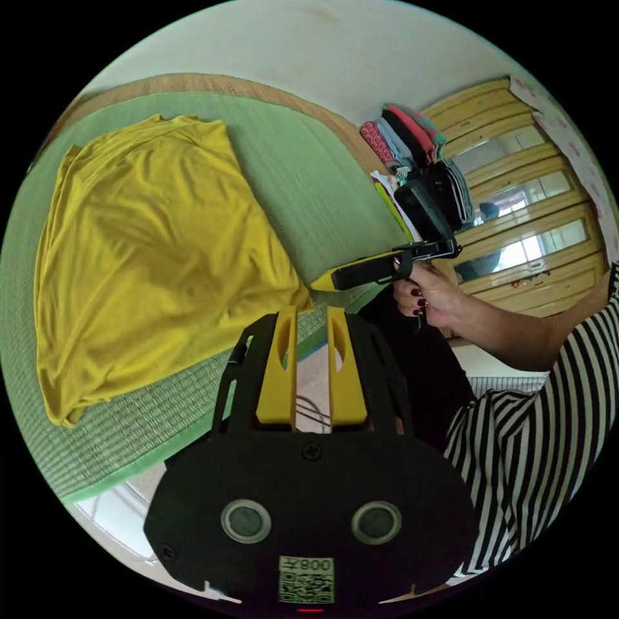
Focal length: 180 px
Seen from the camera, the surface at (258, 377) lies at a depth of 3.0 inches.
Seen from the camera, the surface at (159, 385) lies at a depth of 6.3 inches.
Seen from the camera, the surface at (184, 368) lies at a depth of 7.0 inches.
